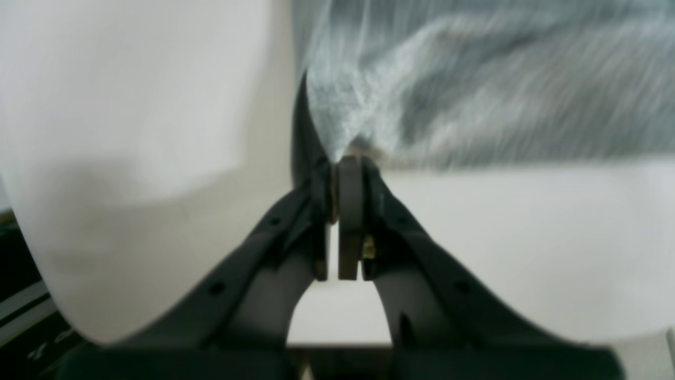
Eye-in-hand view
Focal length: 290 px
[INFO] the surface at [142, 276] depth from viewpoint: 9 inches.
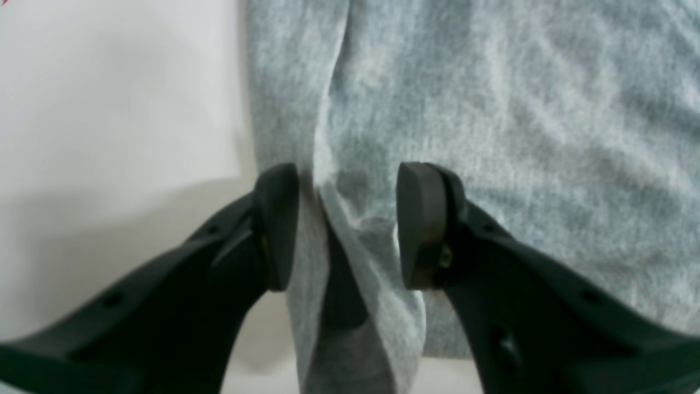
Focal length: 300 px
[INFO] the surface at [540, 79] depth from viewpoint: 5 inches.
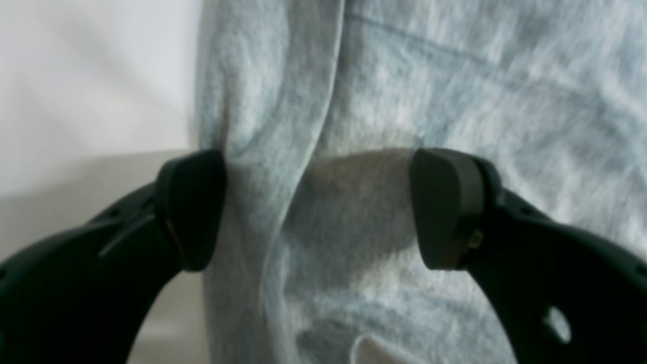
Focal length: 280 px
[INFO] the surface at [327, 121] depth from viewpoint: 4 inches.
